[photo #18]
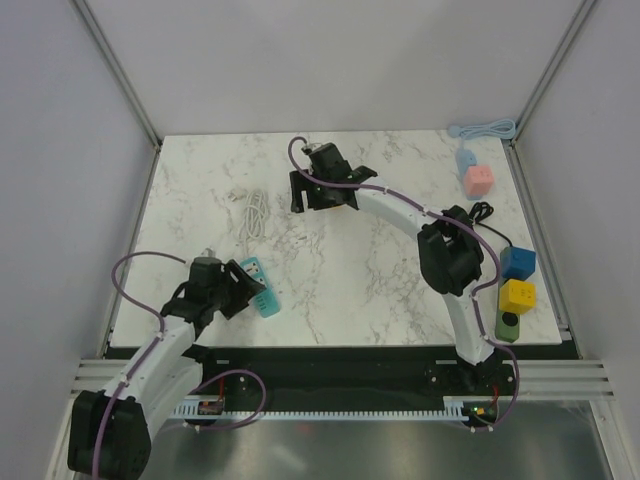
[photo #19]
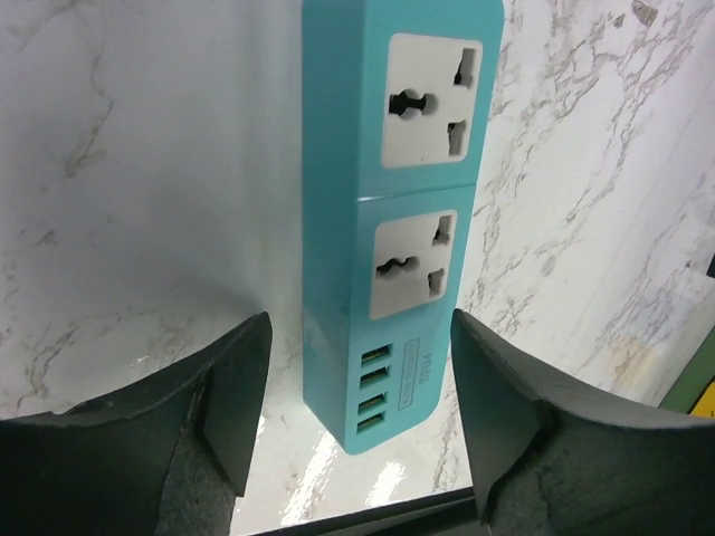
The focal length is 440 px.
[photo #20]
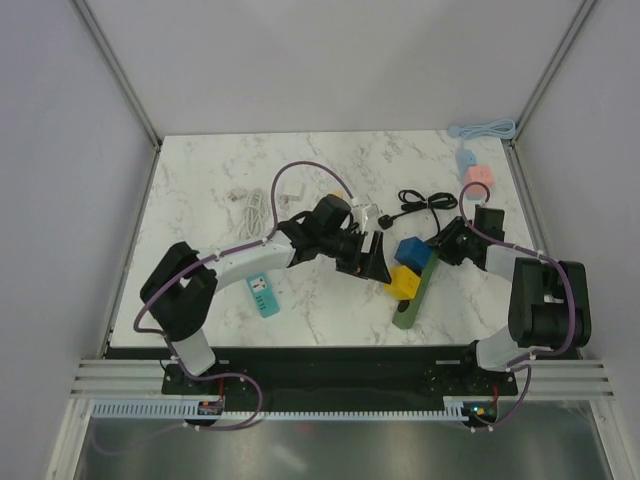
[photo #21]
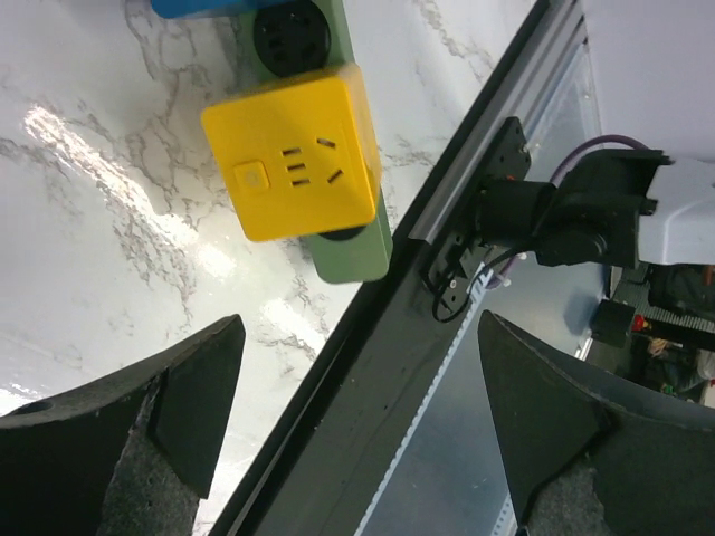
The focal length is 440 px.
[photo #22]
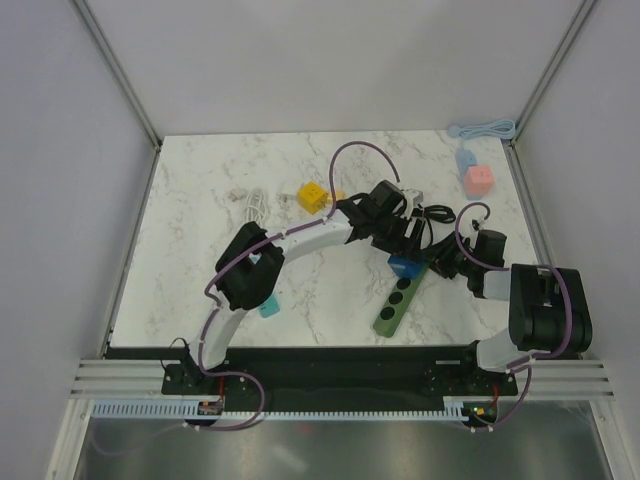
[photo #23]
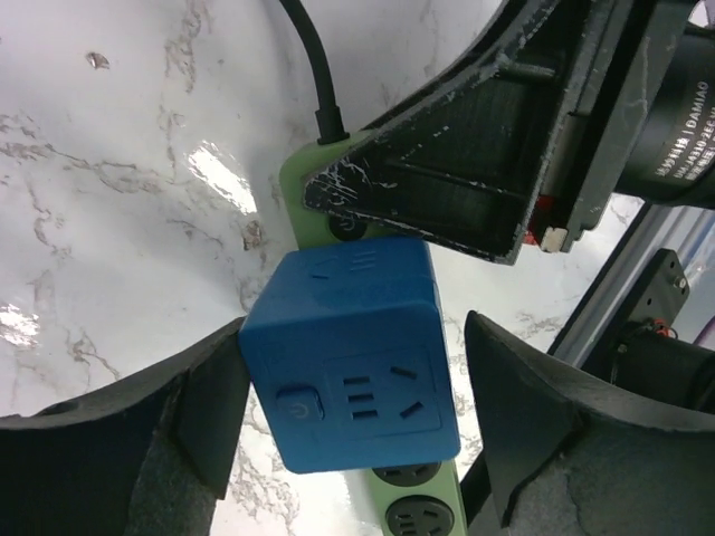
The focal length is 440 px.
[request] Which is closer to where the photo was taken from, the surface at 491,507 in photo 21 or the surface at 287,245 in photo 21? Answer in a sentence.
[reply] It looks like the surface at 287,245 in photo 21 is nearer.
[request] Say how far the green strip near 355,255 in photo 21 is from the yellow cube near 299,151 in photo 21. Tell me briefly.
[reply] Roughly 8.0 cm in a straight line.
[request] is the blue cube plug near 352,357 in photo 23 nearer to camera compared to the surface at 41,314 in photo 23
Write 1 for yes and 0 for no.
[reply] 1
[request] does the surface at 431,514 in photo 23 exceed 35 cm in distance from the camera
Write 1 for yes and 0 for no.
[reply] 0
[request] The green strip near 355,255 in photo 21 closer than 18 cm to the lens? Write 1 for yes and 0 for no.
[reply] 0
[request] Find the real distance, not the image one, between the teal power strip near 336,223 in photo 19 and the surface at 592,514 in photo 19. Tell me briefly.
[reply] Straight line: 9.2 cm.
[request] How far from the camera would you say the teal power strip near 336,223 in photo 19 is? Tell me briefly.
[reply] About 12.9 cm from the camera.
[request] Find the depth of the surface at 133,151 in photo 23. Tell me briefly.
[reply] Maybe 16.3 cm.
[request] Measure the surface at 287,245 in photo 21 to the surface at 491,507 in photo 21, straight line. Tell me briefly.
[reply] Estimated: 54.0 cm.
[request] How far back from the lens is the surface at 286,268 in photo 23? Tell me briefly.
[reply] Roughly 15.7 cm from the viewpoint.
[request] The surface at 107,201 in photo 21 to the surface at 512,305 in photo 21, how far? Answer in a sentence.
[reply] My estimate is 45.2 cm.
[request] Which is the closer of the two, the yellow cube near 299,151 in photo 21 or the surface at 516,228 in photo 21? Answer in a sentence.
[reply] The yellow cube near 299,151 in photo 21 sits closer.
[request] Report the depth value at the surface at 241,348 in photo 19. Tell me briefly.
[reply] Looks like 11.2 cm.
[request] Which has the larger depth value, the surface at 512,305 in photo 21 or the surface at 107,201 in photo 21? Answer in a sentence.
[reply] The surface at 512,305 in photo 21 is further away.
